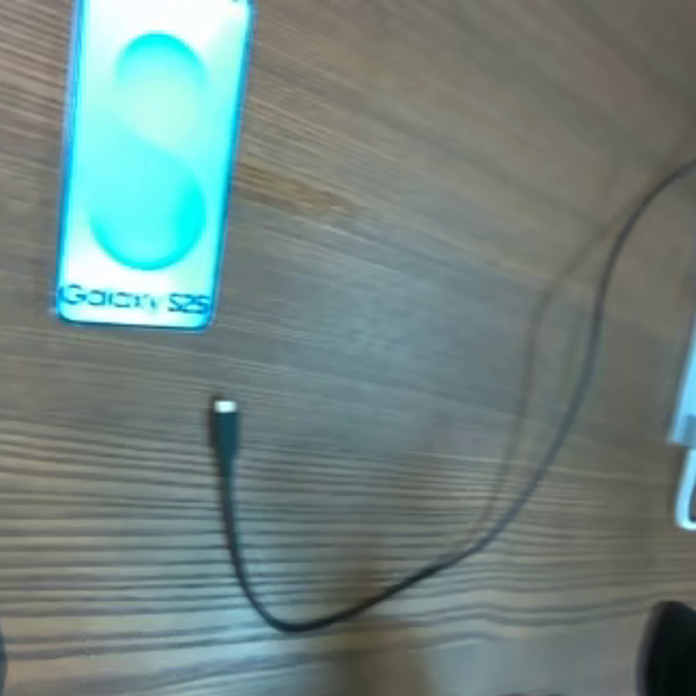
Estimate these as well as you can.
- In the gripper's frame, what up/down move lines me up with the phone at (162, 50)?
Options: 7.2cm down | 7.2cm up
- 7.2cm up
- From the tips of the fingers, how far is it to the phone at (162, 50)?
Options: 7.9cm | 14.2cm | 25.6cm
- 25.6cm
